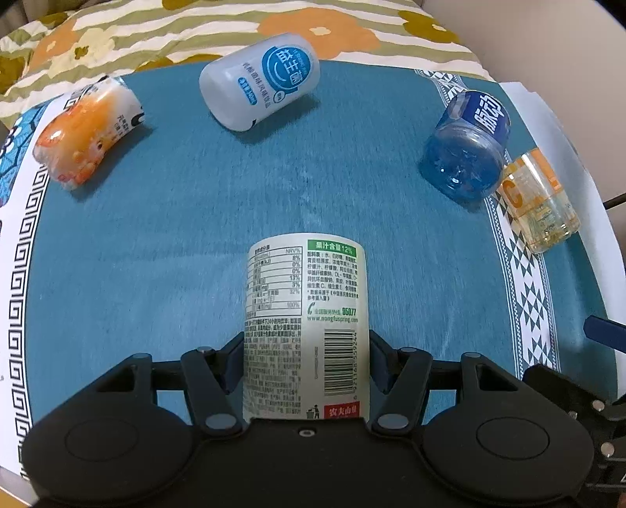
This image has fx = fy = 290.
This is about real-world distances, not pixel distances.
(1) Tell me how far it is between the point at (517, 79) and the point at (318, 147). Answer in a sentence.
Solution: As the crow flies, the point at (517, 79) to the point at (318, 147) is 85.3 centimetres.
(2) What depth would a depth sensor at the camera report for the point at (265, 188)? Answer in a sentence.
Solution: Measured from the camera, the point at (265, 188) is 18.8 centimetres away.
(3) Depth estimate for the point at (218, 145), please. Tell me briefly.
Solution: The depth at the point at (218, 145) is 19.3 centimetres.
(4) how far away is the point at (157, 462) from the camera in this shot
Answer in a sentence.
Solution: In camera coordinates, the point at (157, 462) has a depth of 4.3 centimetres.
